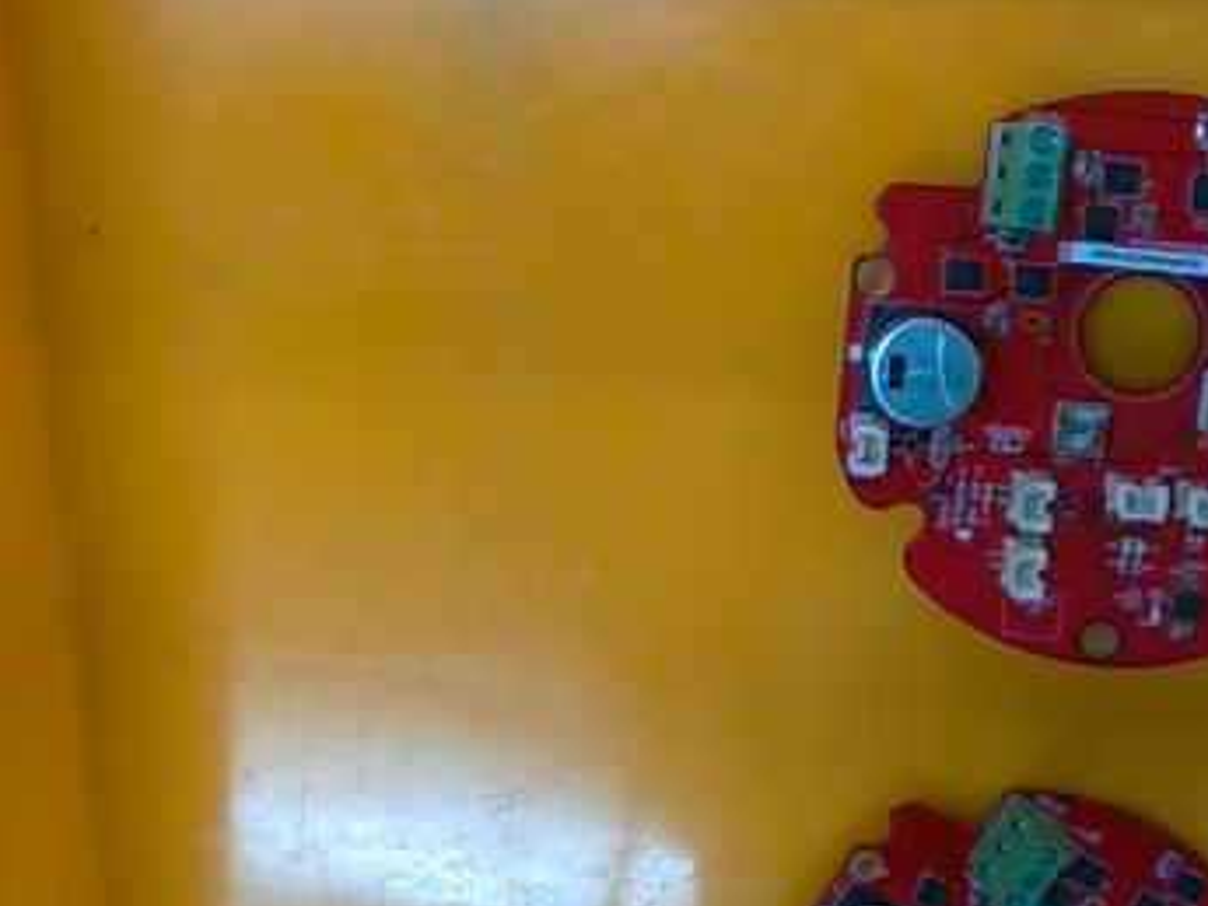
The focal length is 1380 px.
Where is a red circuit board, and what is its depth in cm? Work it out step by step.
Pixel: (1178, 194)
Opposite edges: (1101, 664), (1169, 94)
Apparent span = sqrt((1169 - 1101)^2 + (664 - 94)^2) = 574 px
Actual span ≈ 9.2 cm
Distance = focal length * actual span / apparent span = 1380 * 9.2 / 574 = 22.1 cm
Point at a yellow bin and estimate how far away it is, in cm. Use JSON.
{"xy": [418, 106], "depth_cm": 21.9}
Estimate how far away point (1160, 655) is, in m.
0.225
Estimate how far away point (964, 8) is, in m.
0.210
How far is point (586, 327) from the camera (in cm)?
22.8
